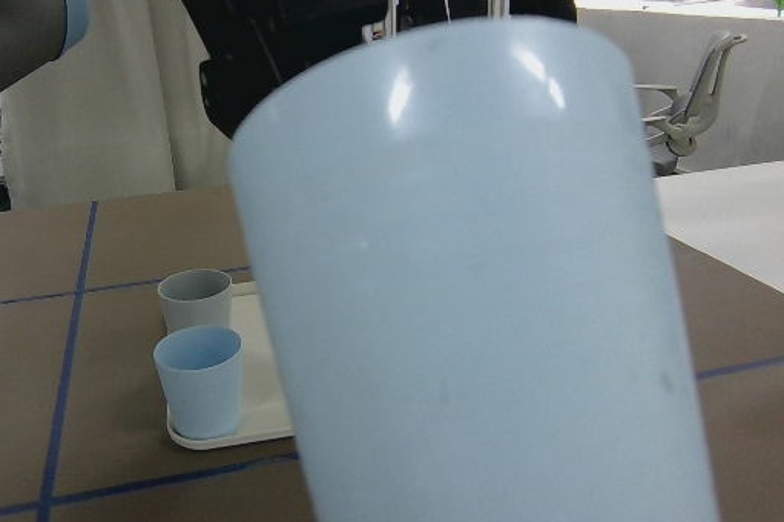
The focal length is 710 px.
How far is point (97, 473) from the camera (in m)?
0.595
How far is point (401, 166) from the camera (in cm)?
14.5
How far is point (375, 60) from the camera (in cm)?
15.0
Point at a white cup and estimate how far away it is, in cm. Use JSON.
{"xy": [444, 191], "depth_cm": 14.3}
